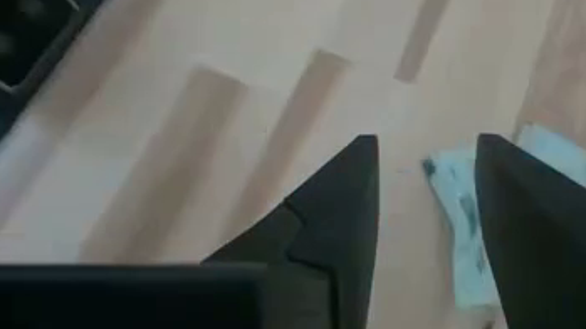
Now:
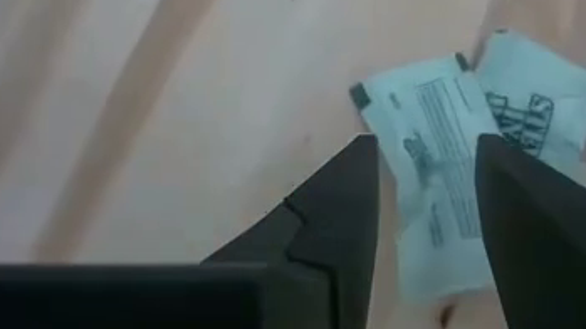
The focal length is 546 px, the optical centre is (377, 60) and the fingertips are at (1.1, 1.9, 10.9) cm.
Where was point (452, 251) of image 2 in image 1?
[490, 277]
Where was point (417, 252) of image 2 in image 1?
[468, 277]
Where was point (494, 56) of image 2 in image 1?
[525, 141]
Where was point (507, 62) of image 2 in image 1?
[534, 148]
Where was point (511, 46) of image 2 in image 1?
[537, 134]
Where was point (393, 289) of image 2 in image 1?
[449, 303]
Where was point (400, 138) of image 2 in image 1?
[457, 198]
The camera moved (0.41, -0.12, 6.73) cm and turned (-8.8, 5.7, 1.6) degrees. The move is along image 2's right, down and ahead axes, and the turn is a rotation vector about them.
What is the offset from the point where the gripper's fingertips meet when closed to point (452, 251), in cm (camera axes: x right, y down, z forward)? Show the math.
In image 1: (490, 277)
Lens distortion: small
With the camera's turn undone = (490, 277) rotated by (8.8, -5.7, -1.6) degrees = (435, 180)
Shift in y = 180 - 251 = -71 px
Pixels from centre = 180 - 60 = 120 px
Depth = (focal length * move down - pixels from centre * move ahead) / shift = (546 * (-0.12) - 120 * 6.73) / (-71) = (-65.52 - 807.6) / (-71) = -873.12 / (-71) = 12.3 cm
Right of the camera = (x - centre x) * depth / focal length = (452 - 377) * 12.3 / 546 = 1.7 cm
Down from the camera = (y - centre y) * depth / focal length = (251 - 60) * 12.3 / 546 = 4.3 cm
Offset = (right, down, depth) - fingertips = (1.7, 4.3, 12.3) - (1.1, 1.9, 10.9) = (0.6, 2.4, 1.4) cm
Between the fingers? no
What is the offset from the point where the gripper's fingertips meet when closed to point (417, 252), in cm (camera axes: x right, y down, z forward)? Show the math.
In image 1: (468, 277)
Lens distortion: small
With the camera's turn undone = (468, 277) rotated by (8.8, -5.7, -1.6) degrees = (414, 181)
Shift in y = 181 - 252 = -71 px
Pixels from centre = 181 - 60 = 121 px
Depth = (focal length * move down - pixels from centre * move ahead) / shift = (546 * (-0.12) - 121 * 6.73) / (-71) = (-65.52 - 814.33) / (-71) = -879.85 / (-71) = 12.4 cm
Right of the camera = (x - centre x) * depth / focal length = (417 - 377) * 12.4 / 546 = 0.9 cm
Down from the camera = (y - centre y) * depth / focal length = (252 - 60) * 12.4 / 546 = 4.4 cm
Offset = (right, down, depth) - fingertips = (0.9, 4.4, 12.4) - (1.1, 1.9, 10.9) = (-0.2, 2.5, 1.5) cm
Between the fingers? no
